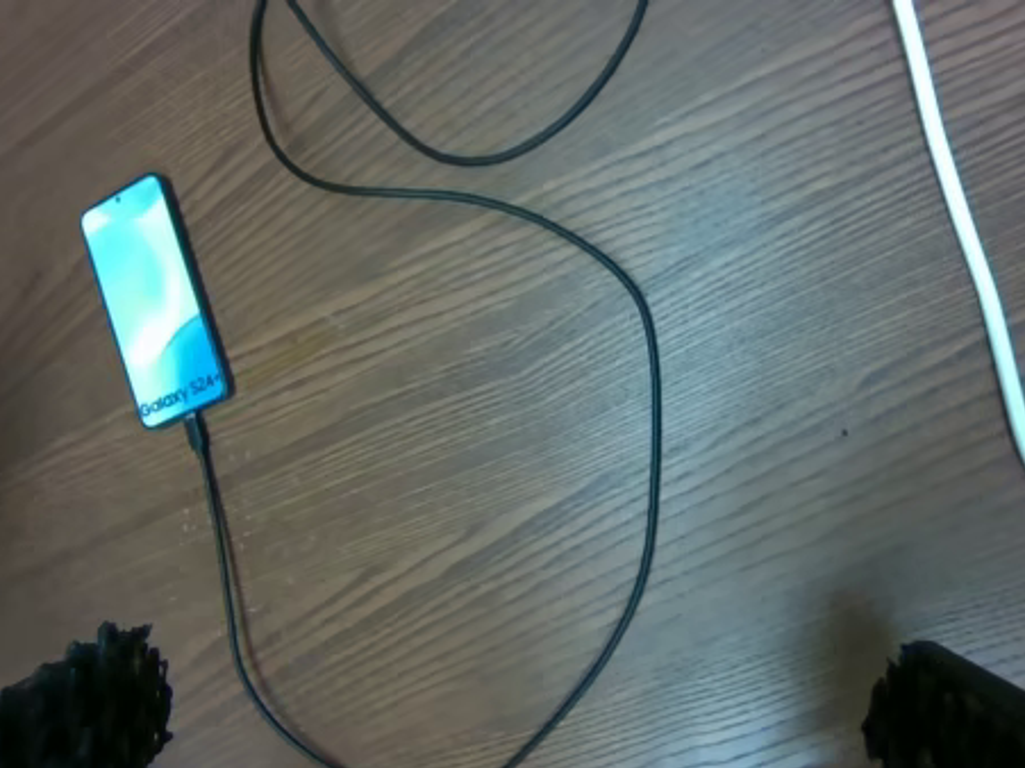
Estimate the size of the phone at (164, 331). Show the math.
Real size ≈ 15.6 cm
Edges: (121, 190), (189, 411)
Size in pixels = √((189 − 121)² + (411 − 190)²) = 231 px
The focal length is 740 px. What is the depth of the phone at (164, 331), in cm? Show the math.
Depth = focal length × real size / size in pixels = 740 × 15.6 / 231 = 50.0 cm
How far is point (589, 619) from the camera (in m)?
0.41
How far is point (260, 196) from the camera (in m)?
0.47
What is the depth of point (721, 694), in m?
0.40
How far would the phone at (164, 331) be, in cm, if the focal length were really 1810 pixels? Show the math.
Depth = focal length × real size / size in pixels = 1810 × 15.6 / 231 = 122.2 cm
